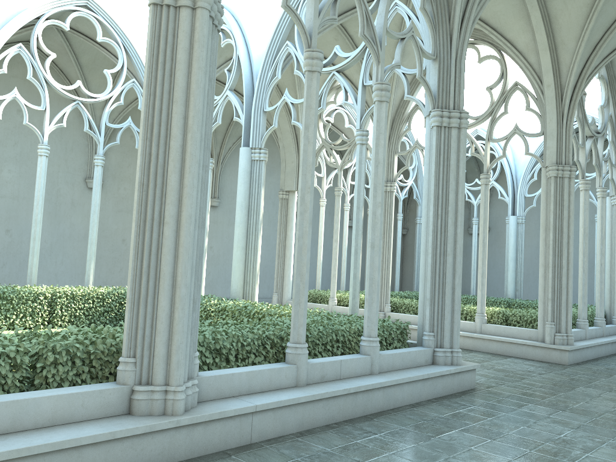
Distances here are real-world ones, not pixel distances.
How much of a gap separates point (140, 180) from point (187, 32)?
4.44 feet

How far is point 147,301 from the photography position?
4446mm

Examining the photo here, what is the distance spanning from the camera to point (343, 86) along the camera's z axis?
31.5 ft

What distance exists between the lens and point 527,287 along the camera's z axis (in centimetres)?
2418

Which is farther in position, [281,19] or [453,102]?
[281,19]

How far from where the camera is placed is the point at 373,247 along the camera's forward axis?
675 cm

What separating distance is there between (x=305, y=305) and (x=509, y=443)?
2465 millimetres

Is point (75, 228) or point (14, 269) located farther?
point (75, 228)

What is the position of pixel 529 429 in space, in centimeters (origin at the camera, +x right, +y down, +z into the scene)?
(242, 217, 584)

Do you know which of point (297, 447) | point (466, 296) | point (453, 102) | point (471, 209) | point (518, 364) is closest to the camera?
point (297, 447)

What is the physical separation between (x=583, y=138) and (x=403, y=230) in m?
16.5

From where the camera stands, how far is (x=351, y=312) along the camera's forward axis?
29.6ft

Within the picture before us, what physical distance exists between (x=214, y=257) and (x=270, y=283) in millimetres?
3045

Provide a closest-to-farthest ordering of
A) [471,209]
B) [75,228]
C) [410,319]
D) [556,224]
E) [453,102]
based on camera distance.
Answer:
[453,102] < [556,224] < [410,319] < [75,228] < [471,209]

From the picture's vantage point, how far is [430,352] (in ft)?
24.8

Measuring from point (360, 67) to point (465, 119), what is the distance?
6889 mm

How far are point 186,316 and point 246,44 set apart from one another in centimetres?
895

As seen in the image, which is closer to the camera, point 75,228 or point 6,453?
point 6,453

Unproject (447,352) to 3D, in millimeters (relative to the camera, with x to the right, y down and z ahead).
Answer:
(1998, 1741, 7622)

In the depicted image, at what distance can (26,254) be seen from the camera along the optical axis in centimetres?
1557

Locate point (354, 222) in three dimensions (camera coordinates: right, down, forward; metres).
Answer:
(0.80, -0.14, 9.14)

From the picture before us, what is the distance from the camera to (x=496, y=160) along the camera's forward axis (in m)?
12.4

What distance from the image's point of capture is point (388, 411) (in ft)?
20.5
